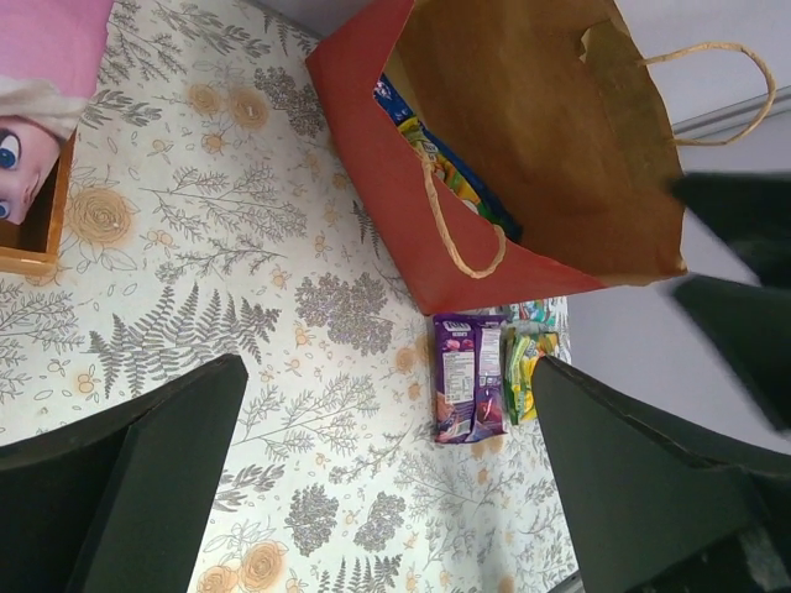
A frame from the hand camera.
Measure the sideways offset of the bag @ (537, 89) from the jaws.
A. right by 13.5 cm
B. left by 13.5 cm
A

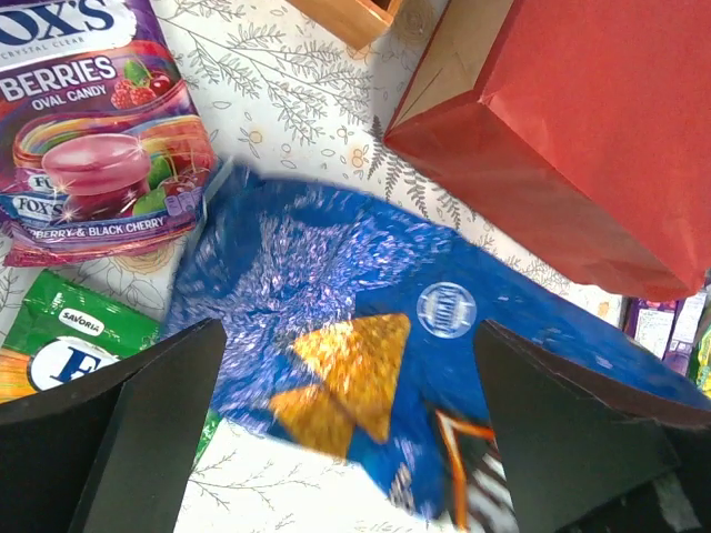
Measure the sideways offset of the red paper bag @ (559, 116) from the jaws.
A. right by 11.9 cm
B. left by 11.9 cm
A

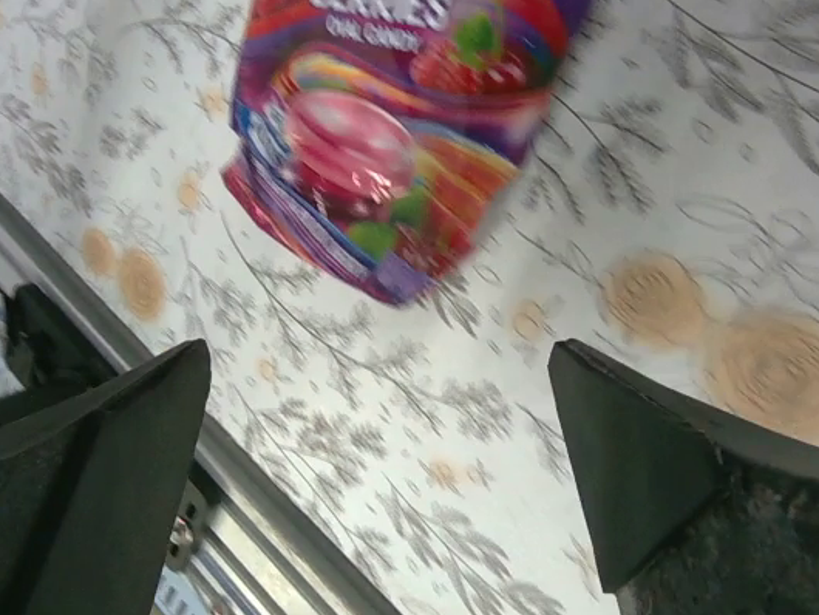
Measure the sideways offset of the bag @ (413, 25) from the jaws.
Right by 1.0 cm.

